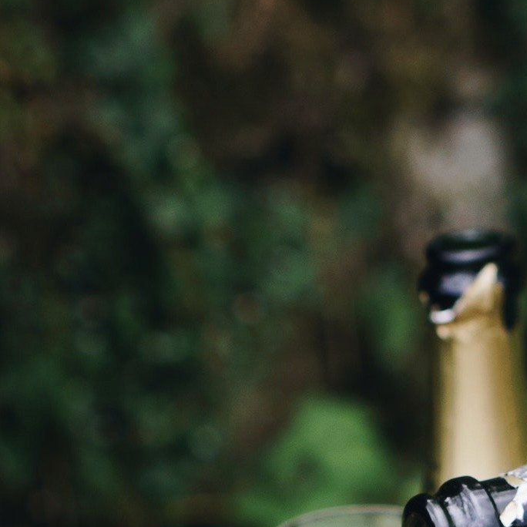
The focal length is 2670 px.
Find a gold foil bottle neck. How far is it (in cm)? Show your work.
Pixel: (478, 387)
Edges: (481, 269), (481, 478)
Span in pixels = 478 - 269 = 209 px
Actual span ~ 7.6 cm
Depth = focal length * actual span / span in pixels = 2670 * 7.6 / 209 = 97.1 cm
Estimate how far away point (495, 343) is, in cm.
96.5
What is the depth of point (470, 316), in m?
0.953
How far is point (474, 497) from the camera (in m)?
0.757
